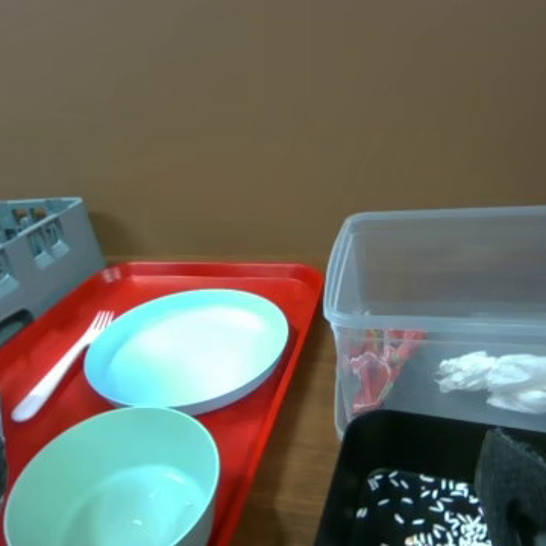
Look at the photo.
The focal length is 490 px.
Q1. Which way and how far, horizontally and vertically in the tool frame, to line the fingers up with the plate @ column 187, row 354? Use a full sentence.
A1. Move the gripper 2.1 inches to the left and 7.5 inches down.

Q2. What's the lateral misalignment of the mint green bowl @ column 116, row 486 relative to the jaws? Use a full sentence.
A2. The left/right displacement of the mint green bowl relative to the tool tip is 3.2 inches to the left.

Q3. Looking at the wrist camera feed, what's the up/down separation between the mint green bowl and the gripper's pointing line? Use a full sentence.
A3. The gripper-frame vertical offset from the gripper line to the mint green bowl comes out to 7.4 inches down.

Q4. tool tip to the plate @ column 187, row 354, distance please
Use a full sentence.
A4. The plate @ column 187, row 354 is located 14.6 inches from the end effector's fingertips.

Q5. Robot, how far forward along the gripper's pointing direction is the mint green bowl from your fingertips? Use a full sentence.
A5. Moving straight along its axis, the tool tip reaches the level of the mint green bowl after 6.3 inches.

